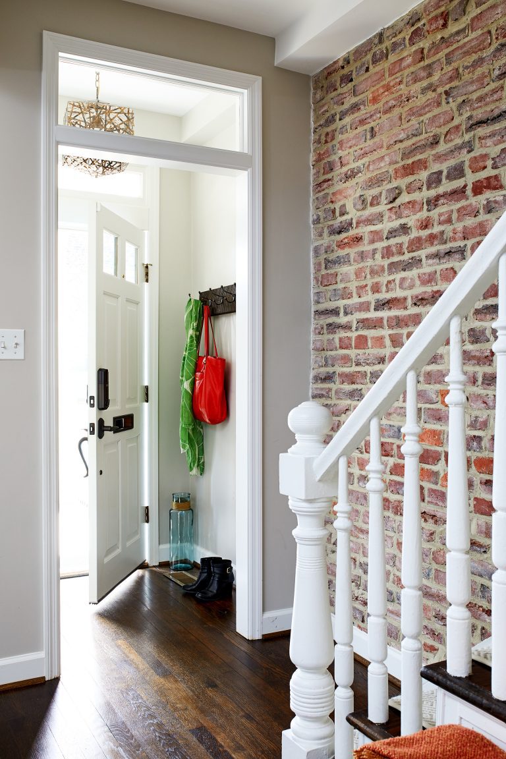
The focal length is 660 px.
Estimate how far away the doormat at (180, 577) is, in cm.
398.6
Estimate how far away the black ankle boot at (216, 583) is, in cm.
365.2
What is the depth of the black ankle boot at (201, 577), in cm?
370.9
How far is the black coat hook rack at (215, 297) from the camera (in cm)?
395.1
